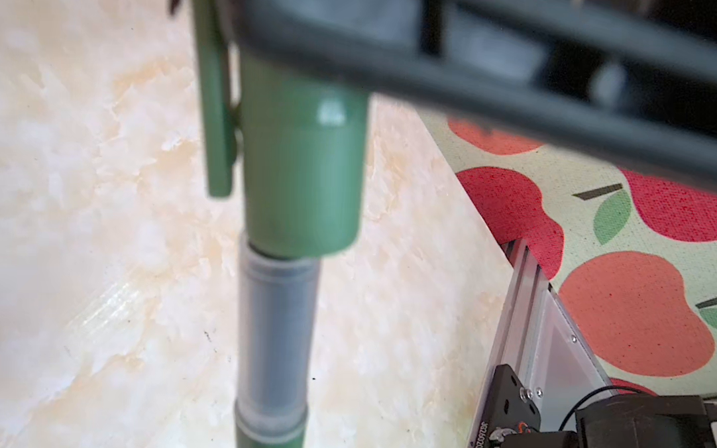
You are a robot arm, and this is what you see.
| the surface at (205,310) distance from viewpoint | 24.2 centimetres. |
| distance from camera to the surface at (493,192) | 63.1 centimetres. |
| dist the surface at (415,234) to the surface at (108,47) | 30.3 centimetres. |
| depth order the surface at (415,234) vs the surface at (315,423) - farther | The surface at (415,234). |
